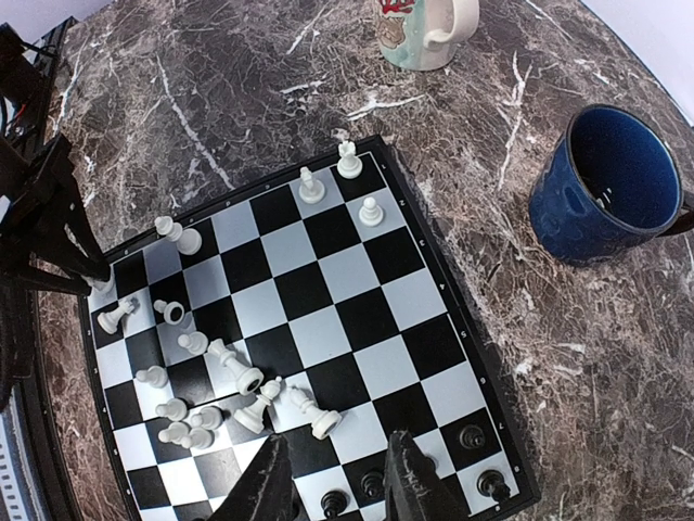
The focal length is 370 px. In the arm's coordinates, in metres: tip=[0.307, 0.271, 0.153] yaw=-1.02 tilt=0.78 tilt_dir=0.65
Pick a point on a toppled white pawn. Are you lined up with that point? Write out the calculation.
Toppled white pawn: at (323, 420)
Where the gripper would land if lowered vertically: (359, 414)
Gap right in the picture ~ -0.019 m
Gap up in the picture ~ -0.002 m
Picture right, in the arm's axes = (cos(yaw), sin(yaw)) = (cos(-1.02), sin(-1.02)) = (0.523, -0.852)
Picture up, in the arm's axes = (-sin(yaw), cos(yaw)) = (0.852, 0.523)
Move = gap right * picture right + gap up * picture up = -0.019 * (0.523, -0.852) + (-0.002) * (0.852, 0.523) = (-0.012, 0.015) m
Goal = tip + move = (0.307, 0.271) + (-0.012, 0.015) = (0.295, 0.286) m
Length of the move = sqrt((-0.012)**2 + 0.015**2) = 0.019 m
Lined up (within 0.02 m)? 0.019 < 0.02, so yes
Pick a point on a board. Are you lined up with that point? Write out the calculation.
Board: at (345, 308)
Where the gripper would land if lowered vertically: (359, 414)
Gap right in the picture ~ -0.008 m
Gap up in the picture ~ 0.066 m
Picture right, in the arm's axes = (cos(yaw), sin(yaw)) = (cos(-1.02), sin(-1.02)) = (0.523, -0.852)
Picture up, in the arm's axes = (-sin(yaw), cos(yaw)) = (0.852, 0.523)
Move = gap right * picture right + gap up * picture up = -0.008 * (0.523, -0.852) + 0.066 * (0.852, 0.523) = (0.052, 0.041) m
Goal = tip + move = (0.307, 0.271) + (0.052, 0.041) = (0.359, 0.312) m
Length of the move = sqrt(0.052**2 + 0.041**2) = 0.066 m
Lined up (within 0.02 m)? 0.066 >= 0.02, so no
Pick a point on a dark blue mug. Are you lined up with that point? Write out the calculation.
Dark blue mug: at (608, 194)
Where the gripper would land if lowered vertically: (359, 414)
Gap right in the picture ~ 0.193 m
Gap up in the picture ~ 0.137 m
Picture right, in the arm's axes = (cos(yaw), sin(yaw)) = (cos(-1.02), sin(-1.02)) = (0.523, -0.852)
Picture up, in the arm's axes = (-sin(yaw), cos(yaw)) = (0.852, 0.523)
Move = gap right * picture right + gap up * picture up = 0.193 * (0.523, -0.852) + 0.137 * (0.852, 0.523) = (0.218, -0.093) m
Goal = tip + move = (0.307, 0.271) + (0.218, -0.093) = (0.525, 0.178) m
Length of the move = sqrt(0.218**2 + (-0.093)**2) = 0.237 m
Lined up (within 0.02 m)? 0.237 >= 0.02, so no
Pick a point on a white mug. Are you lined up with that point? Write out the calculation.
White mug: at (418, 32)
Where the gripper would land if lowered vertically: (359, 414)
Gap right in the picture ~ 0.058 m
Gap up in the picture ~ 0.276 m
Picture right, in the arm's axes = (cos(yaw), sin(yaw)) = (cos(-1.02), sin(-1.02)) = (0.523, -0.852)
Picture up, in the arm's axes = (-sin(yaw), cos(yaw)) = (0.852, 0.523)
Move = gap right * picture right + gap up * picture up = 0.058 * (0.523, -0.852) + 0.276 * (0.852, 0.523) = (0.265, 0.095) m
Goal = tip + move = (0.307, 0.271) + (0.265, 0.095) = (0.572, 0.366) m
Length of the move = sqrt(0.265**2 + 0.095**2) = 0.282 m
Lined up (within 0.02 m)? 0.282 >= 0.02, so no
